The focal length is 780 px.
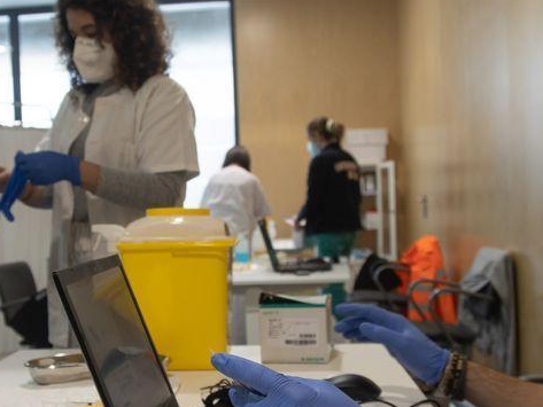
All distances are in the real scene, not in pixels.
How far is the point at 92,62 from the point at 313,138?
11.2ft

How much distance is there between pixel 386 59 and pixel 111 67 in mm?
5020

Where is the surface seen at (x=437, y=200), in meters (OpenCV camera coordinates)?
(1.07, -0.01, 5.32)

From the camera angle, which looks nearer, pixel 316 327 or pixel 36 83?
pixel 316 327

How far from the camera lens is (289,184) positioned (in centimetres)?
684

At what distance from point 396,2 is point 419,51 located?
1.29 m

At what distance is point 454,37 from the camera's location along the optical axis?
14.8ft

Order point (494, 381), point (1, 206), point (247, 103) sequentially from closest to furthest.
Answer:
point (494, 381), point (1, 206), point (247, 103)

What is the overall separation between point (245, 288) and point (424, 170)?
268 centimetres

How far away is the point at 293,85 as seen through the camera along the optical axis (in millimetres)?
6875

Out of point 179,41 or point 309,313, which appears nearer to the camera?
point 309,313

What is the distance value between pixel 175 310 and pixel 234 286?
198 cm

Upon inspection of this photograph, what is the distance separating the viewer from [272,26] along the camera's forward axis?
6.89m

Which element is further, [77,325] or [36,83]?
[36,83]

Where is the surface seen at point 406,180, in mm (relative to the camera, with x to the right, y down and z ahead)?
(1117, -179, 6821)

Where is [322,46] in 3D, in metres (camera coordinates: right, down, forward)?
(0.41, -1.32, 6.90)

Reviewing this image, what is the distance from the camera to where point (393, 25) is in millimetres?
6962

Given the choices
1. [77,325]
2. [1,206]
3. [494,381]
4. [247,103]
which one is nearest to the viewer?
[77,325]

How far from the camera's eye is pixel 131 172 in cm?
204

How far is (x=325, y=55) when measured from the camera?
22.6ft

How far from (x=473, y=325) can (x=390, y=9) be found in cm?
395

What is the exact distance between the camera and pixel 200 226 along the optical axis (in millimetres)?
1625

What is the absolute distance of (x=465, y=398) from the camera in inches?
57.6
